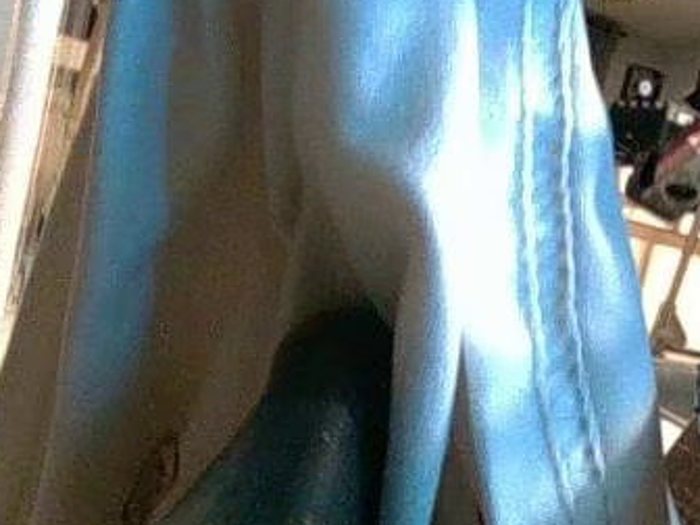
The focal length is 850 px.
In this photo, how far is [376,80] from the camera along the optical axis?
80mm

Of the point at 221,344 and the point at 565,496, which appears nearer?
the point at 565,496

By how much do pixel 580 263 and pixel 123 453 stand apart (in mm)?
56

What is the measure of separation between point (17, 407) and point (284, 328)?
0.038 metres

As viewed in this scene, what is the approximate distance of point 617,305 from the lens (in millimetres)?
88

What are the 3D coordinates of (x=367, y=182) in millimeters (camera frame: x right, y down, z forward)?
(2, -7, 80)

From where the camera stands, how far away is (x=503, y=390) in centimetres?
8.1

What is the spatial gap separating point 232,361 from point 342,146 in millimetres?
34

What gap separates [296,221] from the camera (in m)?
0.094

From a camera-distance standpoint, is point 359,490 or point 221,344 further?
point 221,344

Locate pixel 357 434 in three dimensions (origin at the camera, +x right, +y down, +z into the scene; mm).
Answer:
(1, 15, 75)

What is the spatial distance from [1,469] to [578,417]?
2.79 inches

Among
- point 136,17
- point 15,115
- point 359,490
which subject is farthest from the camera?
point 15,115

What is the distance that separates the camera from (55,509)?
3.91 inches

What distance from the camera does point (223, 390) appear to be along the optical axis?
0.335 feet

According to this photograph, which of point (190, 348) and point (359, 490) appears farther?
point (190, 348)

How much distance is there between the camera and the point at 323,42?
0.081 meters

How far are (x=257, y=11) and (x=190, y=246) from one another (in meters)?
0.028

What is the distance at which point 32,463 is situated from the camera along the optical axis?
0.350ft

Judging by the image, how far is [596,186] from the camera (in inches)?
3.55

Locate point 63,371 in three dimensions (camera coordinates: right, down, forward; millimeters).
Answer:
(-32, 12, 100)

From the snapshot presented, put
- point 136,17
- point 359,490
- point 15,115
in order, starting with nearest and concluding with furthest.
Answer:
point 359,490 < point 136,17 < point 15,115
